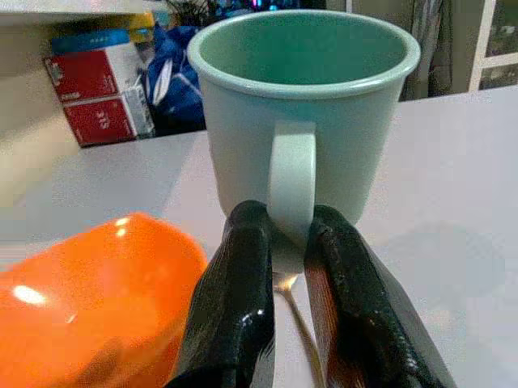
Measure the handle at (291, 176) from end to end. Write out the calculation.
Physical span ≈ 3.3 cm
Edge pixels: (288, 238), (295, 121)
Apparent span = √((295 − 288)² + (238 − 121)²) = 117 px
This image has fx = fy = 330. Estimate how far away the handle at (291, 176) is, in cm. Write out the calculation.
Depth = focal length × physical span / apparent span = 330 × 3.3 / 117 = 9.3 cm
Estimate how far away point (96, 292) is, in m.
0.290
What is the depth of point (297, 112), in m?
0.092
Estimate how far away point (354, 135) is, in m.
0.101
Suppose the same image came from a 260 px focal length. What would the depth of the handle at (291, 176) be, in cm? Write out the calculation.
Depth = focal length × physical span / apparent span = 260 × 3.3 / 117 = 7.3 cm
